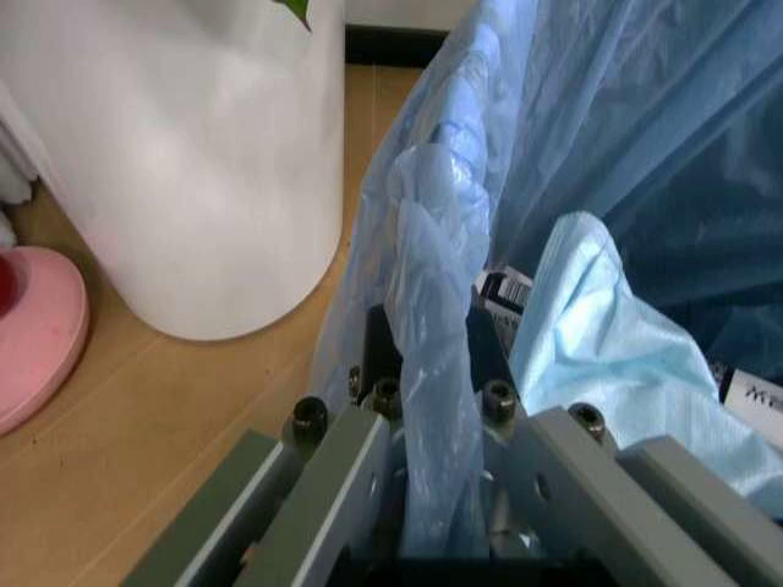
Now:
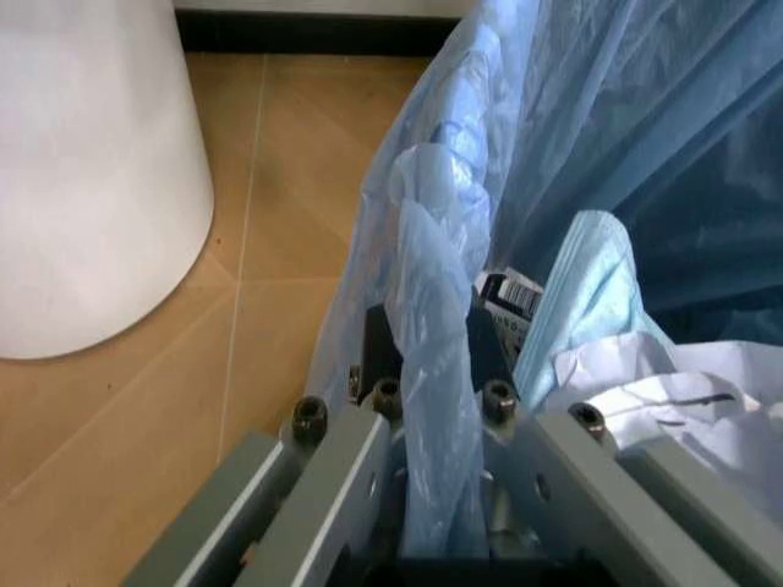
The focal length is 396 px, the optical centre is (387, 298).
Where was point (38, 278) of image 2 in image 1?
[229, 268]
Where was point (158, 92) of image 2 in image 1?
[338, 103]
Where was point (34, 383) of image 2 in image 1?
[202, 363]
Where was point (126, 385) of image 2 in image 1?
[282, 372]
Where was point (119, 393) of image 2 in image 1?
[277, 378]
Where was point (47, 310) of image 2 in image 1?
[227, 297]
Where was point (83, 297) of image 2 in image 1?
[256, 288]
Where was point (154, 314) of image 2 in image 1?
[300, 307]
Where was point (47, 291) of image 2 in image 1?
[231, 281]
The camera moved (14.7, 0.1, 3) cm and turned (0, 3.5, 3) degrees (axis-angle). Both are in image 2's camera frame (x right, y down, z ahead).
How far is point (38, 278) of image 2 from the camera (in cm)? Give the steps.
Match in image 1: (229, 268)
Lens distortion: small
Without the rotation = (229, 268) rotated by (0, -3.5, -3) degrees = (199, 276)
Shift in x = 199 − 38 = 161 px
Pixels from centre = 199 − 387 = -188 px
Depth = (focal length × move right − pixels from centre × move ahead) ÷ shift = (396 × 14.7 − (-188) × 3) ÷ 161 = (5821.2 − (-564)) ÷ 161 = 6385.2 ÷ 161 = 39.7 cm
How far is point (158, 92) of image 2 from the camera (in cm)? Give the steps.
Match in image 1: (338, 103)
Lens distortion: small, but non-square pixels can throw off triangulation
Estimated depth ≈ 40.3 cm
